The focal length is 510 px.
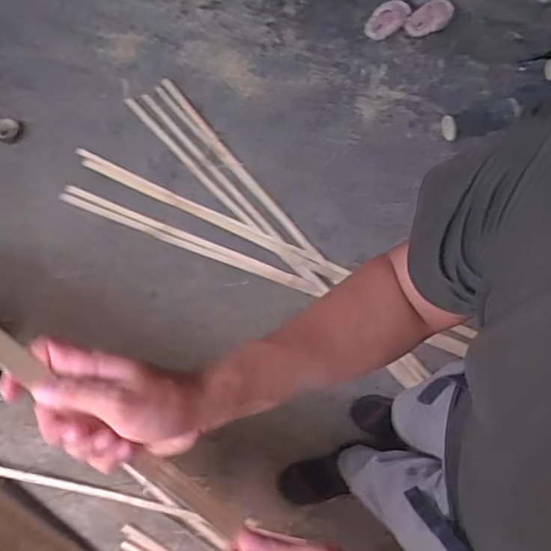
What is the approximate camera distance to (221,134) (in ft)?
5.586

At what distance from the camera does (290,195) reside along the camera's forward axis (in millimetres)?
1651

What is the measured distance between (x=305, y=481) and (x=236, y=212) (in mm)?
827

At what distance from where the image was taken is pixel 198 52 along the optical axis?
1.778 m

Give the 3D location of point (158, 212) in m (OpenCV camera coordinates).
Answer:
(-0.375, -0.203, 1.637)

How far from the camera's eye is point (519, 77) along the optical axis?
69.01 inches

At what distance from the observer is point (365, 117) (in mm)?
1734

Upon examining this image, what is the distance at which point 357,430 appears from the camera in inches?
56.52

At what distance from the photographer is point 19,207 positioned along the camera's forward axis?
1690 millimetres

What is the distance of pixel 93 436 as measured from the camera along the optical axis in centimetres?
35.5

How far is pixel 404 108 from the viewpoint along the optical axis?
174.6 cm

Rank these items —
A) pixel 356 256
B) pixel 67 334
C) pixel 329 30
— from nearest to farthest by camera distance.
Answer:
pixel 67 334
pixel 356 256
pixel 329 30

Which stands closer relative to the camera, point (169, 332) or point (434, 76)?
point (169, 332)

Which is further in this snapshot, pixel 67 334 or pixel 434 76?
pixel 434 76

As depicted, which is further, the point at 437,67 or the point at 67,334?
the point at 437,67

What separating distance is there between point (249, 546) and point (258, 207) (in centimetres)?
130.0

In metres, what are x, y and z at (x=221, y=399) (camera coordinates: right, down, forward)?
(-0.040, 0.092, 0.379)

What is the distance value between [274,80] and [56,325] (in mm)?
1047

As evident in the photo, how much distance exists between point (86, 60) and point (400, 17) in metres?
1.090

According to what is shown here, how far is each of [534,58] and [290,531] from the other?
5.680 ft

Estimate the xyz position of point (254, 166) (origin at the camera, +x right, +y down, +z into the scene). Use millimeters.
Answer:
(-67, -356, 1670)

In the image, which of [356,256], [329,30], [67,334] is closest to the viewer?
[67,334]

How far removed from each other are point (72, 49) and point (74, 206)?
56.5 cm
